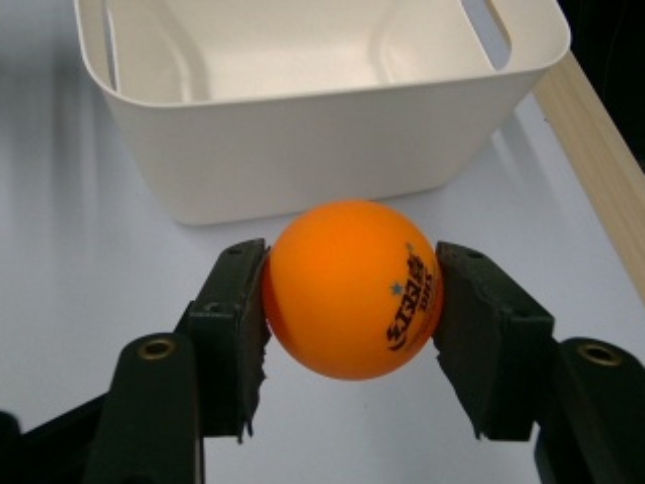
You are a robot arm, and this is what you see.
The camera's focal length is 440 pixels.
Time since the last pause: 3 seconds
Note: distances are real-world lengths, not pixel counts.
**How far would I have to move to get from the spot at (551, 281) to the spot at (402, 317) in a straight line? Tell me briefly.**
Roughly 12.7 in.

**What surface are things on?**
A smooth, pale surface with a light wooden strip along the right side.

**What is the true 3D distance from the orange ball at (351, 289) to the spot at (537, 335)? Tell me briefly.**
Roughly 1.2 in in a straight line.

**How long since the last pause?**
It has been 3 seconds since the last pause.

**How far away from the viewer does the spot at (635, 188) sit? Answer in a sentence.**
I'd estimate 17.8 in.

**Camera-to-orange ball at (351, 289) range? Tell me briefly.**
3.2 in.

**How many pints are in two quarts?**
Four pints

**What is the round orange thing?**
A ball with printed markings

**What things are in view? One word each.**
Ball, bin, gripper

